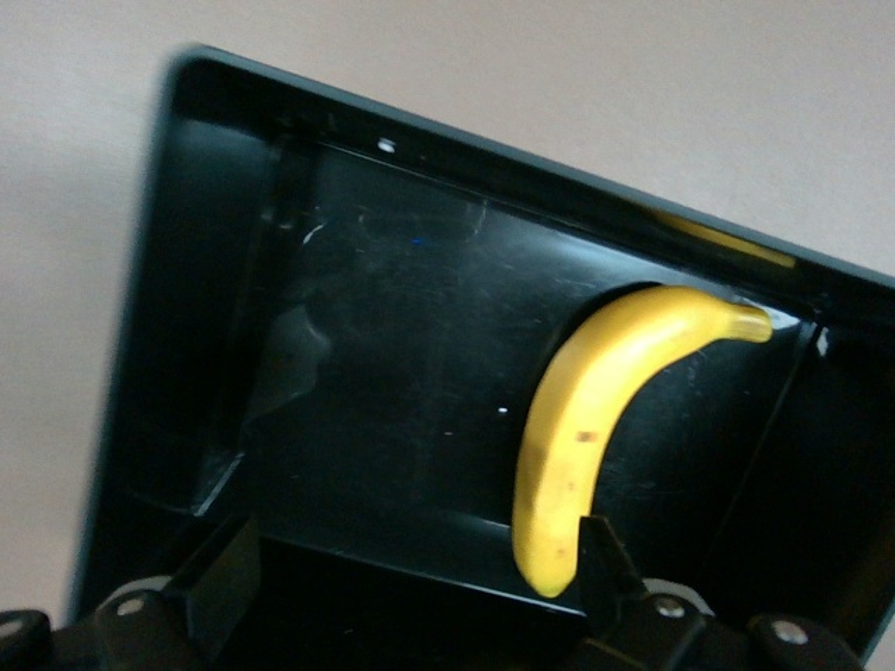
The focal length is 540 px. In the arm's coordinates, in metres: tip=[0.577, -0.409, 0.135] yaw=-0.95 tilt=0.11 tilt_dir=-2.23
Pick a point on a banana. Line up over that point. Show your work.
Banana: pixel (595, 406)
Spot straight below the gripper: (424, 406)
Offset right in the picture ≈ 0.083 m
Offset up in the picture ≈ 0.011 m
Picture right, in the arm's axes = (cos(yaw), sin(yaw)) = (cos(-0.95), sin(-0.95)) = (0.582, -0.813)
Picture up, in the arm's axes = (-sin(yaw), cos(yaw)) = (0.813, 0.582)
Move = offset right × picture right + offset up × picture up = 0.083 × (0.582, -0.813) + 0.011 × (0.813, 0.582) = (0.057, -0.061) m
New position = tip + move = (0.577, -0.409) + (0.057, -0.061) = (0.634, -0.470) m
Distance to move = √(0.057² + (-0.061)²) = 0.083 m
Already lined up (within 0.02 m)? 0.083 ≥ 0.02, so no
